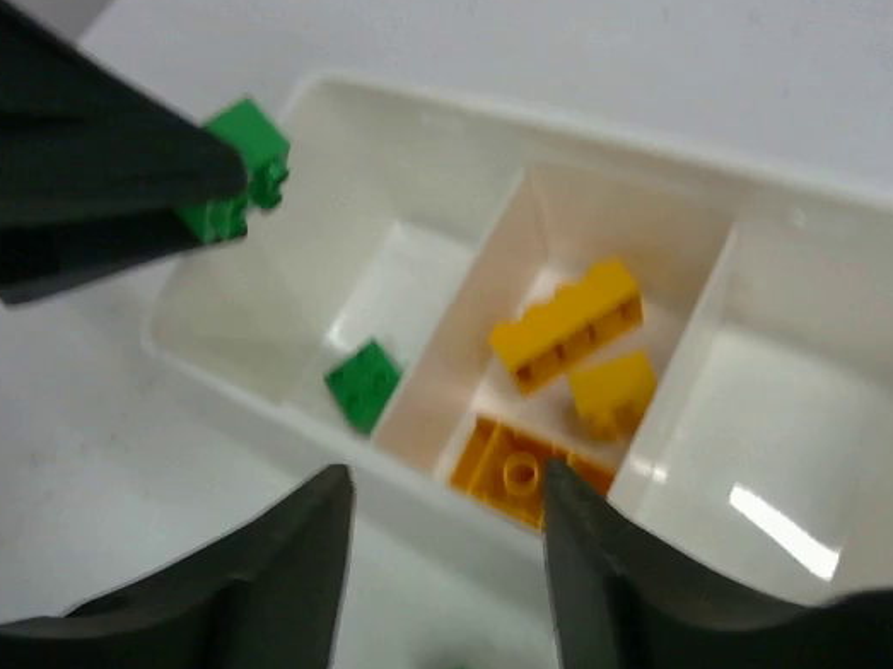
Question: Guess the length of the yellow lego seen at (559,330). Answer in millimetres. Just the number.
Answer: 62

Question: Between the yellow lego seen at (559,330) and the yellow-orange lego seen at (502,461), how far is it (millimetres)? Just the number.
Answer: 59

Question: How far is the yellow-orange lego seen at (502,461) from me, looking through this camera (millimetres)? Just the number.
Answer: 256

